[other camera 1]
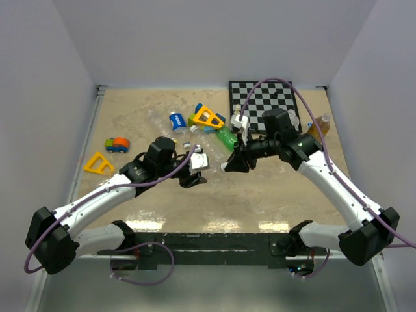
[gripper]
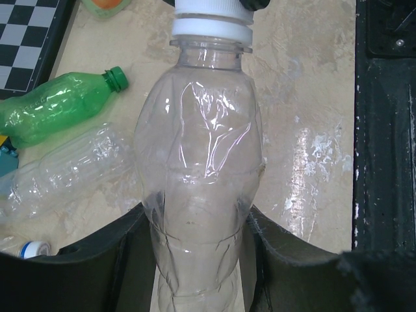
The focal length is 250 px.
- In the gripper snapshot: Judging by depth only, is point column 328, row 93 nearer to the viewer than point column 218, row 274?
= No
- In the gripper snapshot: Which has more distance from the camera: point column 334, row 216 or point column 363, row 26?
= point column 363, row 26
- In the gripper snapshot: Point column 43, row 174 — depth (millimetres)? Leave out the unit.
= 282
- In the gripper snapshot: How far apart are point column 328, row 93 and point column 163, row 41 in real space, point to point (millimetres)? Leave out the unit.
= 246
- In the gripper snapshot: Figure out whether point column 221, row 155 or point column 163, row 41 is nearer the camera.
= point column 221, row 155
